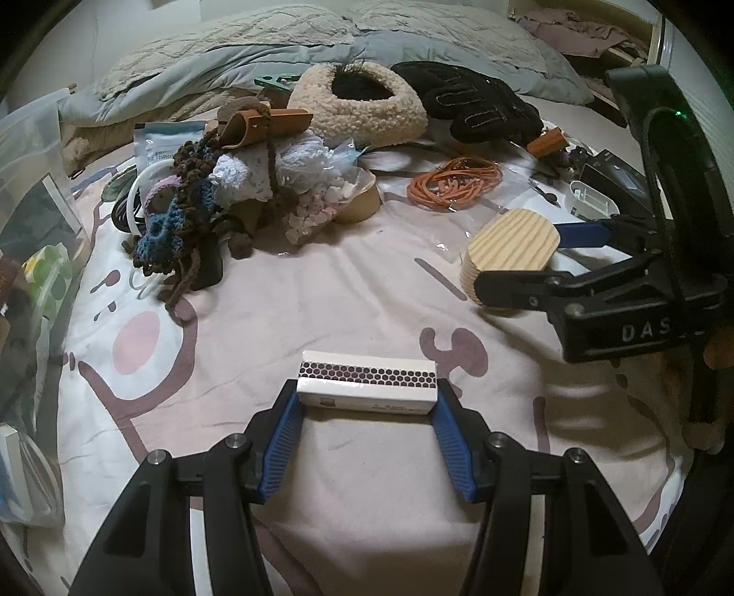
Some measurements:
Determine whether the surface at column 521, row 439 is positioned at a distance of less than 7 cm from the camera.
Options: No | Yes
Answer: No
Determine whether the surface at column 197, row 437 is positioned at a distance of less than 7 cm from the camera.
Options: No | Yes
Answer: No
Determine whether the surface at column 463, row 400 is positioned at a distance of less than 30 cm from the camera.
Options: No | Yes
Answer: Yes
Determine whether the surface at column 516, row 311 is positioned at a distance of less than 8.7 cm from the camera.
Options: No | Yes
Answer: No
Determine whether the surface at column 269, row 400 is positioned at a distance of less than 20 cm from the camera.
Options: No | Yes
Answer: Yes
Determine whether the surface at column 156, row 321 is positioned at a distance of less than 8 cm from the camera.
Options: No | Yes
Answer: No
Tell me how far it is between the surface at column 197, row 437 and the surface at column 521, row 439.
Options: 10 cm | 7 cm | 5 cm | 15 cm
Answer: 15 cm
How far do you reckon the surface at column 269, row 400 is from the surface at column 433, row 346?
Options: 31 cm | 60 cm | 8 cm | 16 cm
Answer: 8 cm
